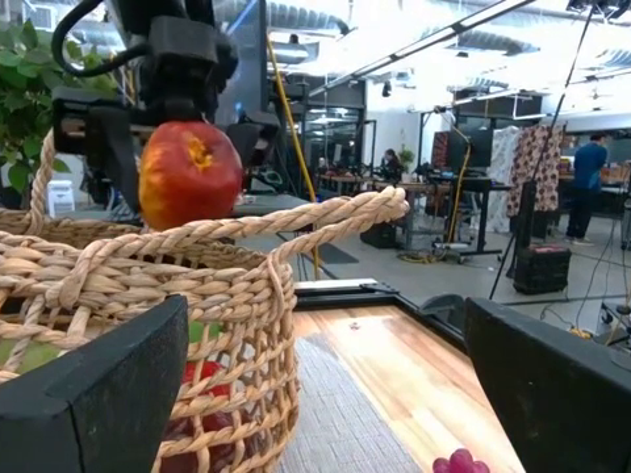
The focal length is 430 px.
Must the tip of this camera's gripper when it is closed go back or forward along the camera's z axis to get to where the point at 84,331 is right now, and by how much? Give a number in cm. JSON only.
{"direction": "forward", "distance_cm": 7.6}

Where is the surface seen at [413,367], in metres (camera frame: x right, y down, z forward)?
(0.132, 0.177, 0.579)

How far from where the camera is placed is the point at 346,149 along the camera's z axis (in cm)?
583.7

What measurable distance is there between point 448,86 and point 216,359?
19.927 feet

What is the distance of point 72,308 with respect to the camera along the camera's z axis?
18.8 cm

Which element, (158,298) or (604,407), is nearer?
(604,407)

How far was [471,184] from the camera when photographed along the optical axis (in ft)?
15.580

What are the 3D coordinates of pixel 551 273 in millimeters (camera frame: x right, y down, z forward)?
(2100, 335, 3879)

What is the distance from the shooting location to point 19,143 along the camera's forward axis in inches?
19.74

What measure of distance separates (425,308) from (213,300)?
0.598 m

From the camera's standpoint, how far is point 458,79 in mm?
5667

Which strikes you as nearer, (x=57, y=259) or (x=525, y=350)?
(x=525, y=350)

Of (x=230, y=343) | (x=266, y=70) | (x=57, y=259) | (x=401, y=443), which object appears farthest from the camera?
(x=266, y=70)

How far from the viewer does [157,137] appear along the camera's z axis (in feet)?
0.924

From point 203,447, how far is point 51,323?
93 mm

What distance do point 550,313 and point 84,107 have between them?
3820 millimetres

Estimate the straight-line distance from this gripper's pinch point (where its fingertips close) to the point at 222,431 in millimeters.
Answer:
145

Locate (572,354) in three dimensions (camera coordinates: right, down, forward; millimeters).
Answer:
(44, 20, 74)

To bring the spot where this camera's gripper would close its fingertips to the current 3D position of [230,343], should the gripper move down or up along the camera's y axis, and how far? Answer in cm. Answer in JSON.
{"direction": "down", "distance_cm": 4.1}

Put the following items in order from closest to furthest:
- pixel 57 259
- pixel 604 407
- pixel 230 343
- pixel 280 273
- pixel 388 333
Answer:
pixel 604 407 < pixel 57 259 < pixel 230 343 < pixel 280 273 < pixel 388 333

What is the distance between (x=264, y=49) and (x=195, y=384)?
944 mm

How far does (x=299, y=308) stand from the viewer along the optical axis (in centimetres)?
78.3

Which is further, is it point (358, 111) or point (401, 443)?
point (358, 111)

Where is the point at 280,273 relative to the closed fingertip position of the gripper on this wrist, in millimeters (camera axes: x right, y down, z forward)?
(-28, 5, 167)

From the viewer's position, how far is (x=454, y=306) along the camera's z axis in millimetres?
761

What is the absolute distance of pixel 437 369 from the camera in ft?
1.889

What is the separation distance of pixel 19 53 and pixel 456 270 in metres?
4.509
